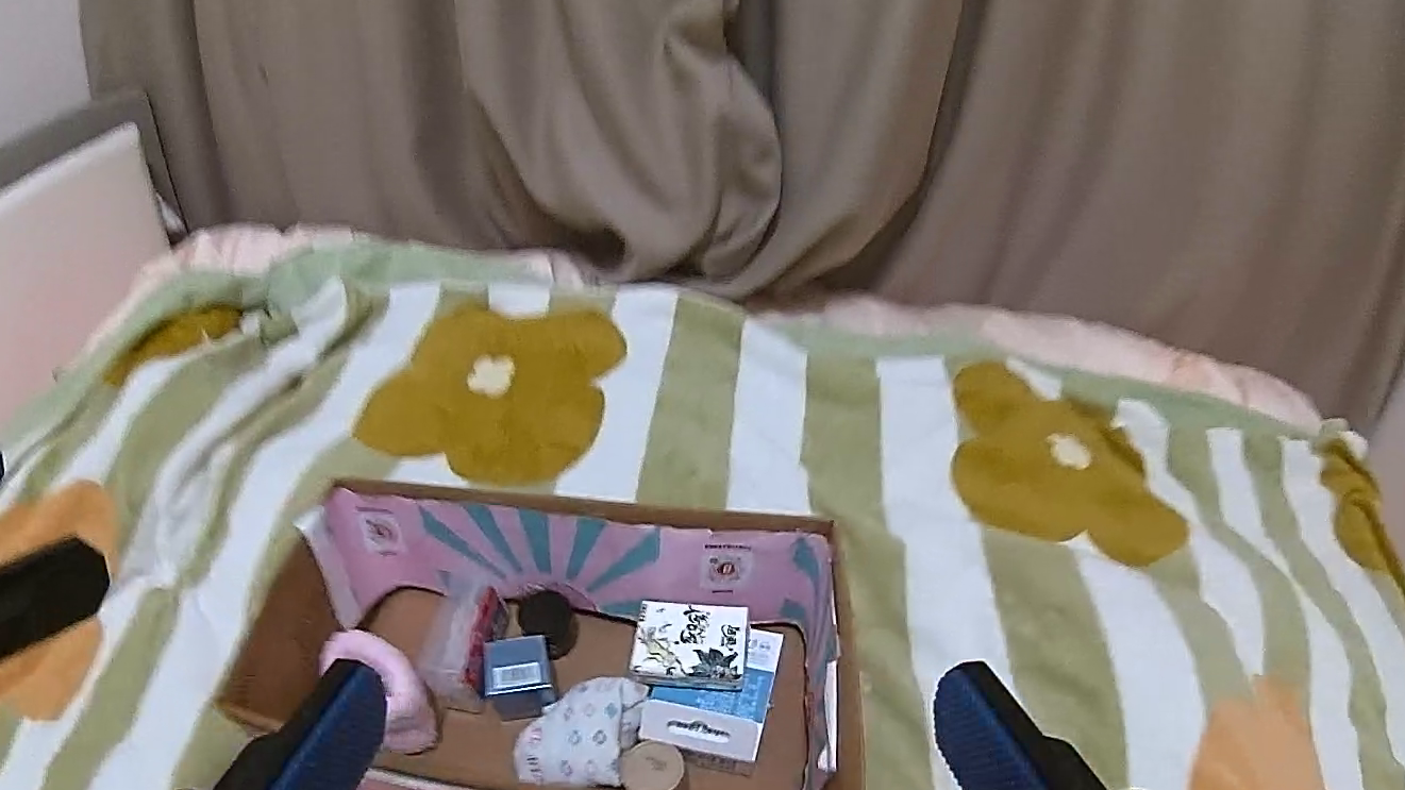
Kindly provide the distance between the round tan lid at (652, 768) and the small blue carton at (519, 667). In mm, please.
93
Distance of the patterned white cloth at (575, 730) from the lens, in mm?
312
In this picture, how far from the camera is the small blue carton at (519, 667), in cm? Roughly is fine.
34
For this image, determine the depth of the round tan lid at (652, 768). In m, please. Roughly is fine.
0.30
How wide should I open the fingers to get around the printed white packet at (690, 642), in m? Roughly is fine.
0.06
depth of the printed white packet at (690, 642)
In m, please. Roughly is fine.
0.33
